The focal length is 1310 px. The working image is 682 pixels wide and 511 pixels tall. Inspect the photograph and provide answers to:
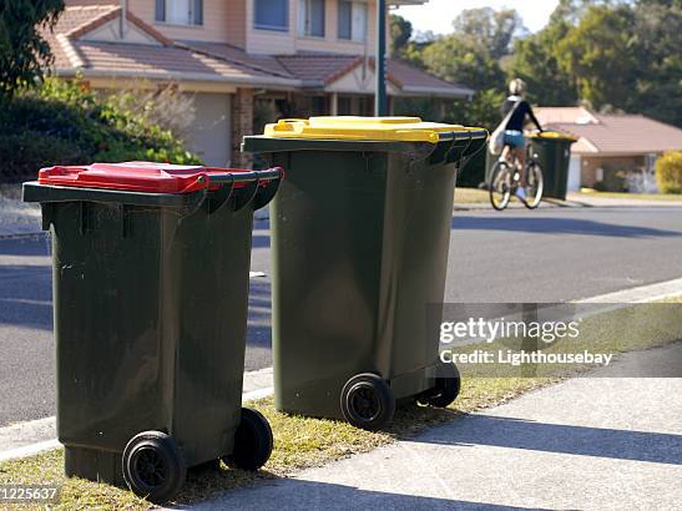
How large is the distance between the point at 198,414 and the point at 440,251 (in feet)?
6.45

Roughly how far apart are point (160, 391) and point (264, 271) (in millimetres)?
7812

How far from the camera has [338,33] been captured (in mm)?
40941

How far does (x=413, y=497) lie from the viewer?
5.63m

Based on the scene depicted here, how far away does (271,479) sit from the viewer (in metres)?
5.83

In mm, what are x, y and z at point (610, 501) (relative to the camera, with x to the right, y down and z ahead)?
(1162, 1063, 5655)

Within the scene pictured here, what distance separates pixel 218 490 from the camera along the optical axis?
5.64m

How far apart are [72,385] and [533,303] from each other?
257 inches

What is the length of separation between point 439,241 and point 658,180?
49.8 meters

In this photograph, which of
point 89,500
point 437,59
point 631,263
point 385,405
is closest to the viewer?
point 89,500

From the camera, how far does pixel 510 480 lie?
594cm

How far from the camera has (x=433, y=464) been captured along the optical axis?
20.2 feet

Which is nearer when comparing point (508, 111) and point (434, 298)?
point (434, 298)

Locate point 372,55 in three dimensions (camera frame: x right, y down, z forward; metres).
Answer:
(0.97, -6.25, 41.02)

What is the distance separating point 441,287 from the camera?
709cm

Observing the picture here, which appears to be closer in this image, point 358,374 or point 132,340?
point 132,340

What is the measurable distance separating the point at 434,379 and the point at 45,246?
8.95m

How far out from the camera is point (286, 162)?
6652 mm

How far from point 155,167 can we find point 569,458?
8.06 feet

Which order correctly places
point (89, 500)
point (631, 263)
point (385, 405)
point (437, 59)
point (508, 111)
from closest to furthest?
1. point (89, 500)
2. point (385, 405)
3. point (631, 263)
4. point (508, 111)
5. point (437, 59)

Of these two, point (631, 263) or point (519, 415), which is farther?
point (631, 263)

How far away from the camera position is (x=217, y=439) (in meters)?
5.72

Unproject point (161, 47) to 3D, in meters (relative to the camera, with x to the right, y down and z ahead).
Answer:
(-4.47, -5.17, 32.74)
